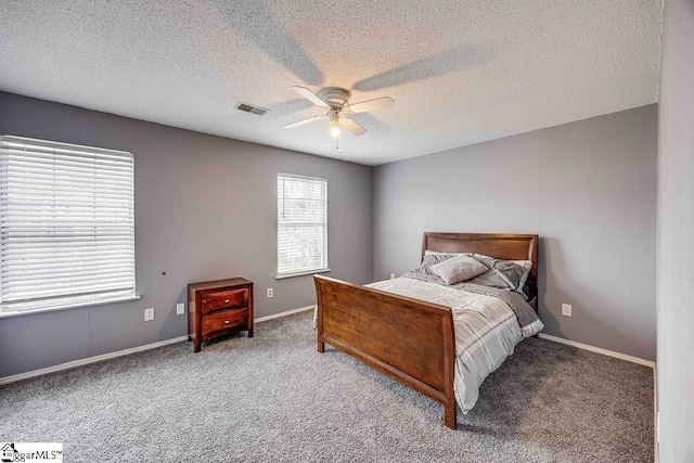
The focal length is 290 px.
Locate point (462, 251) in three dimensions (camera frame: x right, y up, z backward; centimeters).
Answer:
(158, -27, -394)

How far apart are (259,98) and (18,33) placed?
143cm

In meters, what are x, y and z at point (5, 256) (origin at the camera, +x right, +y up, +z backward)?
(-2.87, -0.21, -2.43)

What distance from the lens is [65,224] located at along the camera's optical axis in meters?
2.68

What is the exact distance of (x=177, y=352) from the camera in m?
3.02

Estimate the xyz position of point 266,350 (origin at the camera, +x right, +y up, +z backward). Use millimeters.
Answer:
(-856, -1264, -3061)

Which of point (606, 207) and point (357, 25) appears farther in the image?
point (606, 207)

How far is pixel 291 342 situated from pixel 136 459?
1701 millimetres

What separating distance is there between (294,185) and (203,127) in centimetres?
146

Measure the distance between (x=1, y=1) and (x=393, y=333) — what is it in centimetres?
301

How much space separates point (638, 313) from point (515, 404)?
69.2 inches

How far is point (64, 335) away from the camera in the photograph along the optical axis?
8.77ft

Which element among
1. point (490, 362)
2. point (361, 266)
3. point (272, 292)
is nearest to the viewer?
point (490, 362)

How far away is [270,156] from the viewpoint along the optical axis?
407 centimetres

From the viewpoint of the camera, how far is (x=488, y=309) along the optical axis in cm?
251

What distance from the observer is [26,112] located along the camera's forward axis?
252cm

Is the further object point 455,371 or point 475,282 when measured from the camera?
point 475,282

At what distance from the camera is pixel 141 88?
237 cm

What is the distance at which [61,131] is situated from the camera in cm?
266

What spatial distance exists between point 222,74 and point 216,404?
247 cm

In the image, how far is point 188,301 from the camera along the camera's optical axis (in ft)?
11.1

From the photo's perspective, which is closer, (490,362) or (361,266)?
(490,362)

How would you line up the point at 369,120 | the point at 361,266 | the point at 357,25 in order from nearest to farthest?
the point at 357,25, the point at 369,120, the point at 361,266
